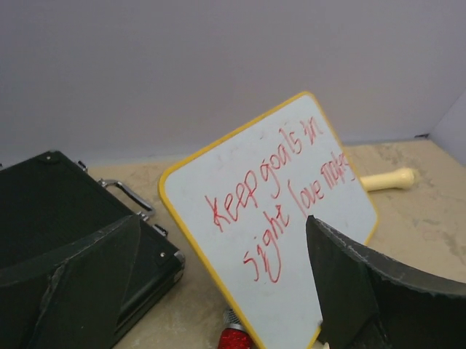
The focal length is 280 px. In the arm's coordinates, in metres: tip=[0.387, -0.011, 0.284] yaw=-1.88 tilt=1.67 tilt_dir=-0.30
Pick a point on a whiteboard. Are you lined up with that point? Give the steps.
Whiteboard: at (242, 198)
Where the gripper would land, going straight down: below the image
Gap right in the image ≈ 0.037 m
Gap up in the image ≈ 0.147 m
Image right, in the arm's axes = (cos(yaw), sin(yaw)) = (cos(-1.88), sin(-1.88)) = (-0.304, -0.953)
Image up, in the arm's axes = (-sin(yaw), cos(yaw)) = (0.953, -0.304)
Move = gap right · image right + gap up · image up = 0.037 · (-0.304, -0.953) + 0.147 · (0.953, -0.304) = (0.129, -0.080) m
Goal = tip + move = (0.387, -0.011) + (0.129, -0.080) = (0.516, -0.091) m
Length of the move = √(0.129² + (-0.080)²) = 0.152 m
Lined up (within 0.02 m)? 0.152 ≥ 0.02, so no
